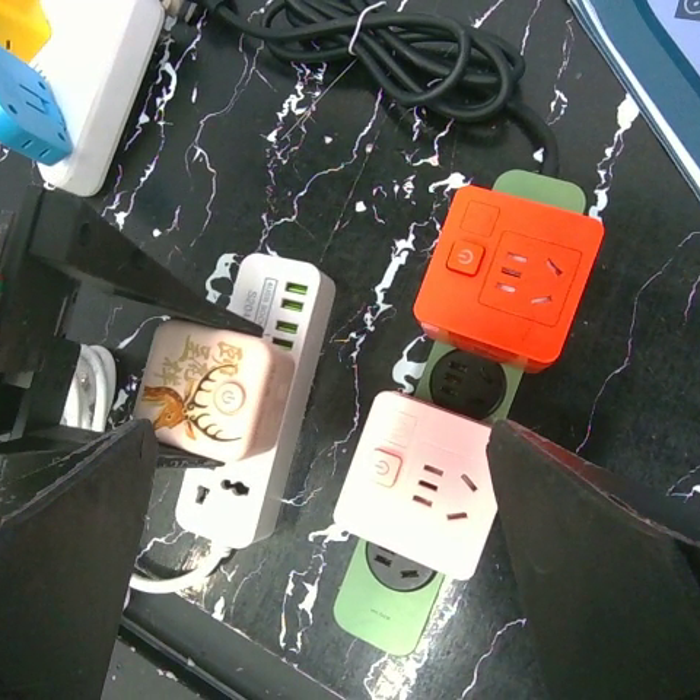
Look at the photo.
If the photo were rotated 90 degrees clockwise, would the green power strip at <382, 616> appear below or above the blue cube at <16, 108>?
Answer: below
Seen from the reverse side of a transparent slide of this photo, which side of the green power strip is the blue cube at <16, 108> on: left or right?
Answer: right
